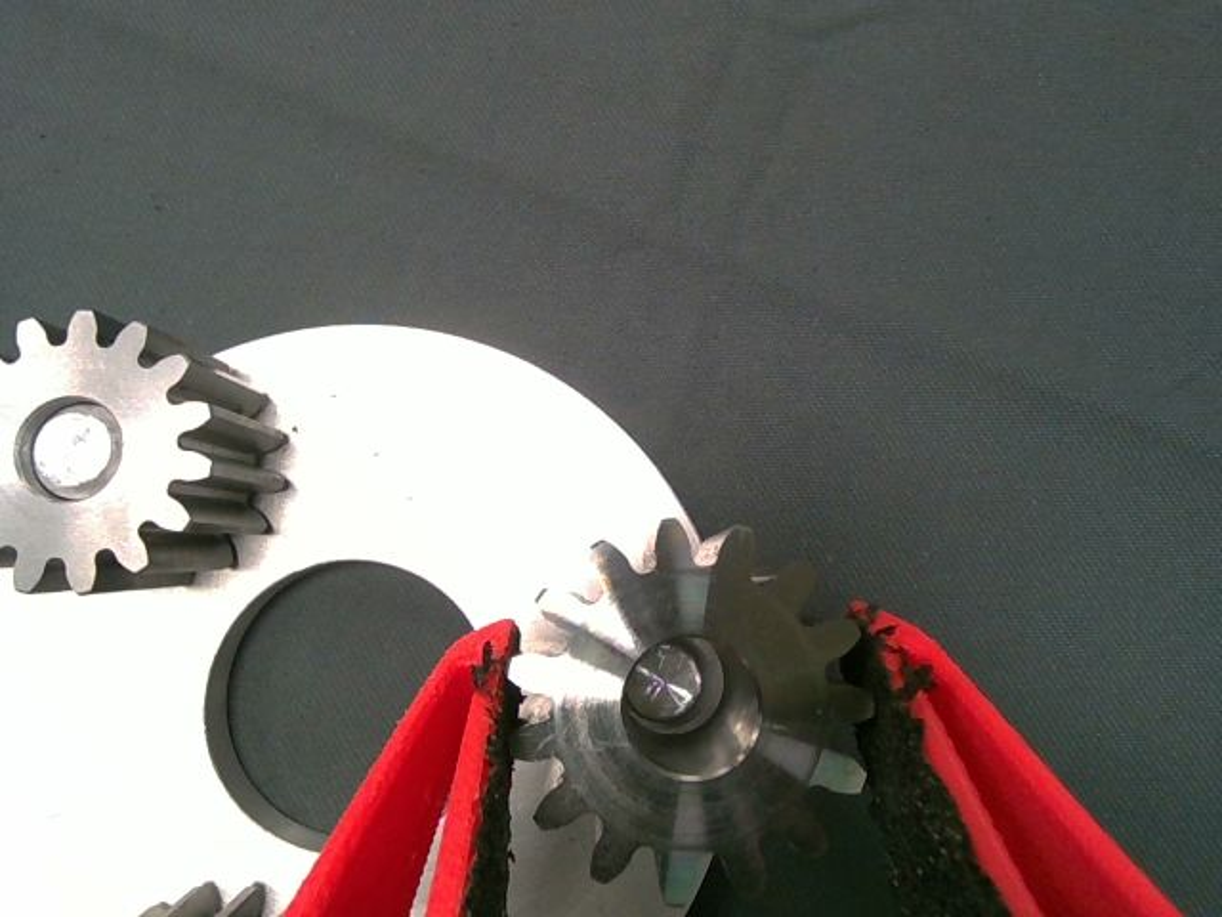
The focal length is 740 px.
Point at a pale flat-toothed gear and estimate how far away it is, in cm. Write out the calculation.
Pixel: (684, 705)
Opposite edges: (516, 734), (857, 687)
Apparent span = √((857 − 516)² + (734 − 687)²) = 344 px
Actual span ≈ 3.9 cm
Distance = focal length × actual span ÷ apparent span = 740 × 3.9 ÷ 344 = 8.4 cm
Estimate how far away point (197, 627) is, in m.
0.130
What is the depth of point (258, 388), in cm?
13.5
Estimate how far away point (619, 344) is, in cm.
14.7
